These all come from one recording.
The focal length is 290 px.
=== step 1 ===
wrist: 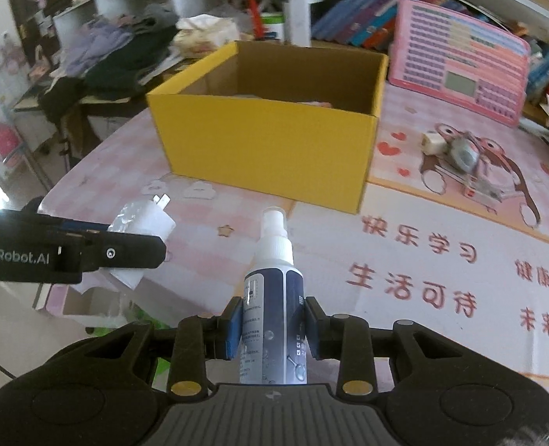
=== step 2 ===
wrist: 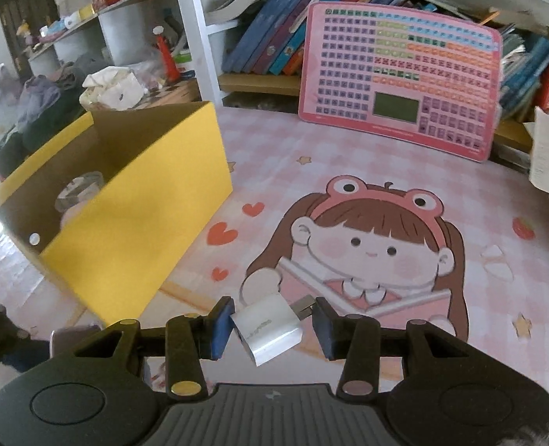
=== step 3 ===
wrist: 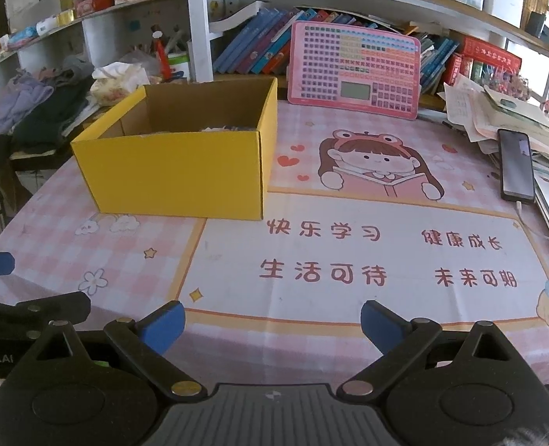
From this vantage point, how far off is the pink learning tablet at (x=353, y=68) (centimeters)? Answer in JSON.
{"value_cm": 59.9}

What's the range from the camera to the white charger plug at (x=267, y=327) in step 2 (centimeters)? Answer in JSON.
{"value_cm": 11.8}

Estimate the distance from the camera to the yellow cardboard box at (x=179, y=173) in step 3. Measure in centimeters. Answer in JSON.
{"value_cm": 31.2}

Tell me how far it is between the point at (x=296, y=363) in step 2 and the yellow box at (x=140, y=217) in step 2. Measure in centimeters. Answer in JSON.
{"value_cm": 17.1}

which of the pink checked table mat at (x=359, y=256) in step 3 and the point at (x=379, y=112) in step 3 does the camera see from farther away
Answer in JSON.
{"value": "point at (x=379, y=112) in step 3"}

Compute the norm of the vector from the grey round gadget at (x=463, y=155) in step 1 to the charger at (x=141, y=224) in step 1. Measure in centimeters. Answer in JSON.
{"value_cm": 38.0}

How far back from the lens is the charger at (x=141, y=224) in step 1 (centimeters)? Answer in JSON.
{"value_cm": 15.9}

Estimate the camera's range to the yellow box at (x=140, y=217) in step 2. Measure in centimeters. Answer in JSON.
{"value_cm": 22.3}

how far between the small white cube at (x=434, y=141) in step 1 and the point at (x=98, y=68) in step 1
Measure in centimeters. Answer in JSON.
{"value_cm": 73.5}

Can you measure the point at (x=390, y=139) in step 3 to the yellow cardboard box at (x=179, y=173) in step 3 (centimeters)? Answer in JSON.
{"value_cm": 41.5}

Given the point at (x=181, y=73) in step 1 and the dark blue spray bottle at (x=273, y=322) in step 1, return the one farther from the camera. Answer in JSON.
{"value": "point at (x=181, y=73) in step 1"}

